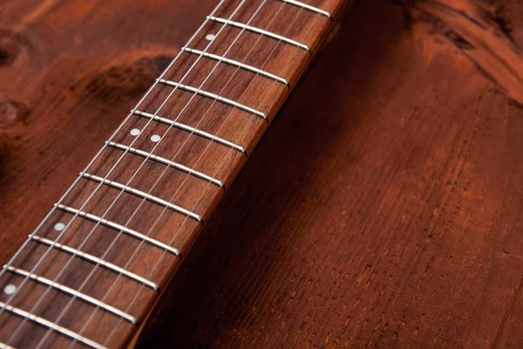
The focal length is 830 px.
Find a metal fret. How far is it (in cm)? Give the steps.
Location: (118, 228)
Opposite edges: (57, 204), (179, 252)
Size in the image = √((179 − 57)² + (252 − 204)²) = 131 px
True size ≈ 4.8 cm
Distance = focal length × true size / size in the image = 830 × 4.8 / 131 = 30.4 cm
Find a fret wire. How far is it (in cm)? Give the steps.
Location: (96, 261)
Opposite edges: (30, 236), (159, 287)
Size in the image = √((159 − 30)² + (287 − 236)²) = 139 px
True size ≈ 4.9 cm
Distance = focal length × true size / size in the image = 830 × 4.9 / 139 = 29.3 cm
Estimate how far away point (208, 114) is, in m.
0.328
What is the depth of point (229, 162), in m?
0.315
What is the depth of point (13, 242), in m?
0.330
